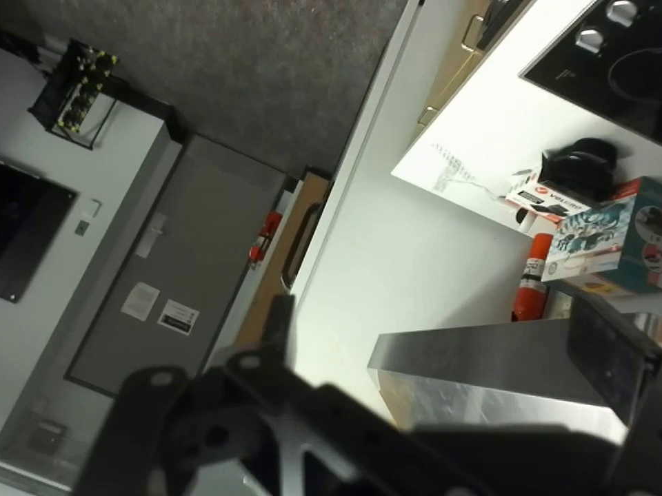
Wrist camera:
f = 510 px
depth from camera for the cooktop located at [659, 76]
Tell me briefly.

Estimated at 35 inches.

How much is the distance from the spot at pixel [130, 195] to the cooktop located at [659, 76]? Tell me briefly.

About 183 inches, straight-line.

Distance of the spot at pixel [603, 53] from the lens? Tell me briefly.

I'd say 35 inches.

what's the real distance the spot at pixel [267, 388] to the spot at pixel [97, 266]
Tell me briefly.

Estimated: 202 inches.

